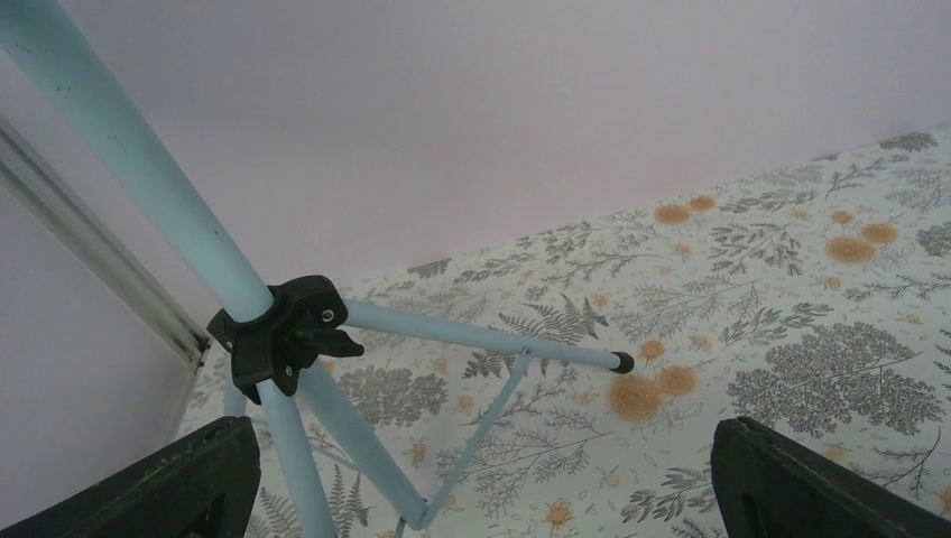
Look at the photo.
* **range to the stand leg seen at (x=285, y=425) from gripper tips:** 5.4 in
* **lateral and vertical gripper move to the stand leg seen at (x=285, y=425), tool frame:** 3.3 in to the left / 2.9 in down
